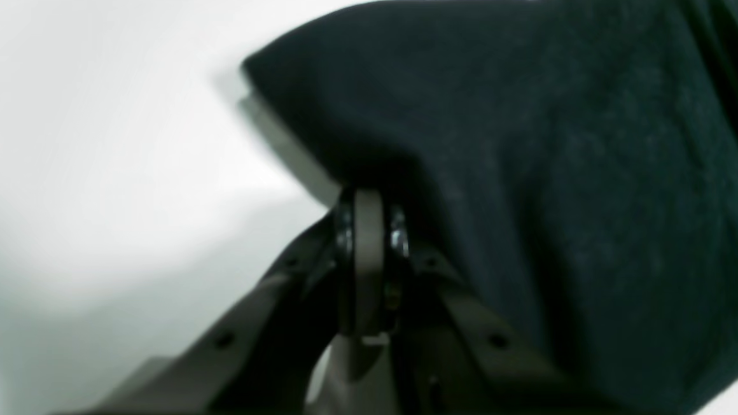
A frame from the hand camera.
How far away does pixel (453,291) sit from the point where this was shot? 77 millimeters
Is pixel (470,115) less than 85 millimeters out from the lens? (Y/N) N
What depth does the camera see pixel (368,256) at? 93 millimeters
